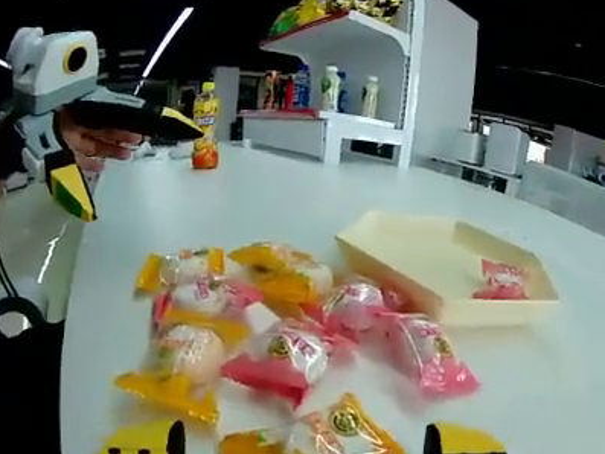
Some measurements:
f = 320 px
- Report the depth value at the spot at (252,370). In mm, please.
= 134
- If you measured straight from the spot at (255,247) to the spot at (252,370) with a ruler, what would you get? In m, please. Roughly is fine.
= 0.13
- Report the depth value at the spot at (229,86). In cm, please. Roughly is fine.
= 620
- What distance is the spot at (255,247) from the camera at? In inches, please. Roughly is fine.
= 10
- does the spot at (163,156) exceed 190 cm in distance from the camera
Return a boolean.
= false
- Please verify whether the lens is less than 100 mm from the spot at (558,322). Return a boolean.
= false
